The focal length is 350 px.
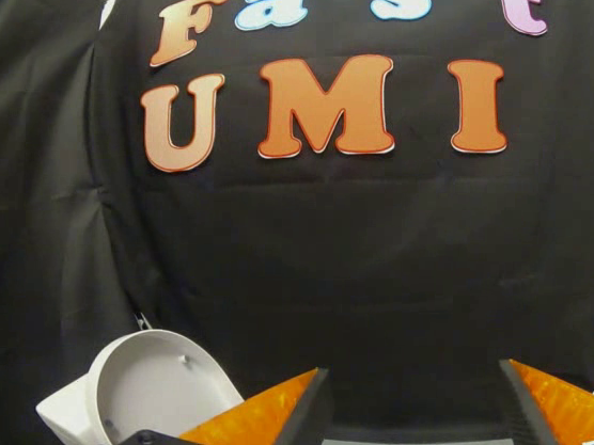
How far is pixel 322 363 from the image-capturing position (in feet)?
3.572

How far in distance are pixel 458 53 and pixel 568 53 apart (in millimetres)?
450

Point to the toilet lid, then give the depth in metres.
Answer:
(150, 384), 0.504 metres

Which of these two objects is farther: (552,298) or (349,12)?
(349,12)

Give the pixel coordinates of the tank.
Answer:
[66, 420]

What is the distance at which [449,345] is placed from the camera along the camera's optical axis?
95.7 centimetres

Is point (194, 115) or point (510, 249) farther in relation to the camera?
point (194, 115)

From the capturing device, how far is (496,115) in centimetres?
88.8

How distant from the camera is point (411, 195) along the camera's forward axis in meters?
0.943

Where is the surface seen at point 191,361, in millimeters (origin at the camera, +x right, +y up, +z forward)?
(-225, -295, 614)

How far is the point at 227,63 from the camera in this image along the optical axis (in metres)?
1.056

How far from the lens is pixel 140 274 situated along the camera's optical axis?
124.9cm

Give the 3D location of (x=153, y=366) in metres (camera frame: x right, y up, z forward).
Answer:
(-0.275, -0.274, 0.533)

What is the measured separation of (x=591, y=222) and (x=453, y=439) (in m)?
1.025

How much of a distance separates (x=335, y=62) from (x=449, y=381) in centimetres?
124.3

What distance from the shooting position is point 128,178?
122.8 centimetres

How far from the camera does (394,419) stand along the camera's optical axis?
1.056m

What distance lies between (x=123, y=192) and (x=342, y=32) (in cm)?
99.5

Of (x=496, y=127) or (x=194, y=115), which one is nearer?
(x=496, y=127)
